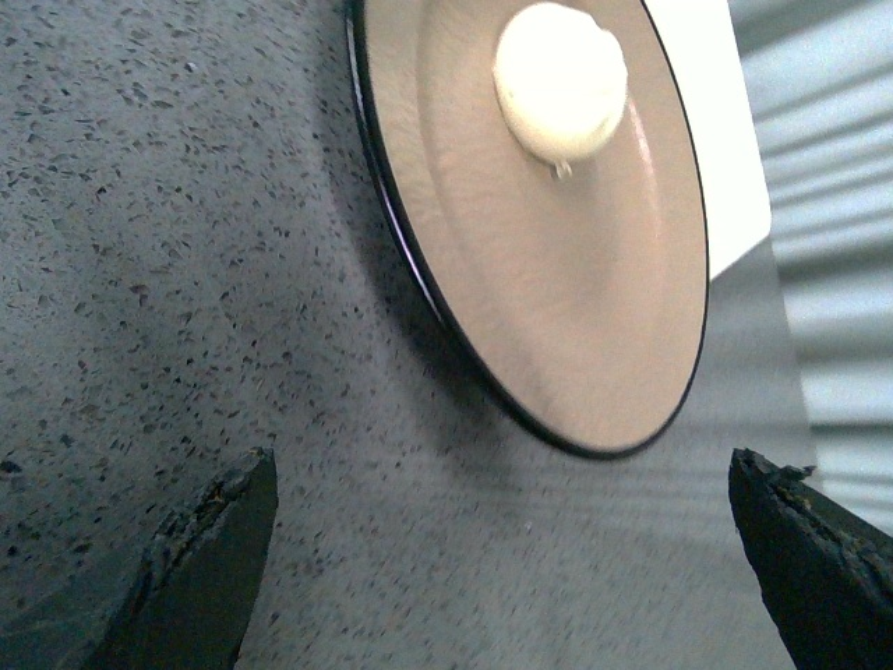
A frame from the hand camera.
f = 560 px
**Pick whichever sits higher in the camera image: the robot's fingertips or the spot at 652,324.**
the spot at 652,324

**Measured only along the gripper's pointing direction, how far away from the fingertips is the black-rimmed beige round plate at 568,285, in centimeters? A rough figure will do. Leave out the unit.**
14

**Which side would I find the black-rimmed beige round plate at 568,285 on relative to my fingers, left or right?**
right

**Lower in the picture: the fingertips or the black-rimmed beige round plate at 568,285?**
the fingertips

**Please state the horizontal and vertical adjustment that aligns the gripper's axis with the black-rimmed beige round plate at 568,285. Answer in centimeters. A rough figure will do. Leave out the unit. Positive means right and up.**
4, -3

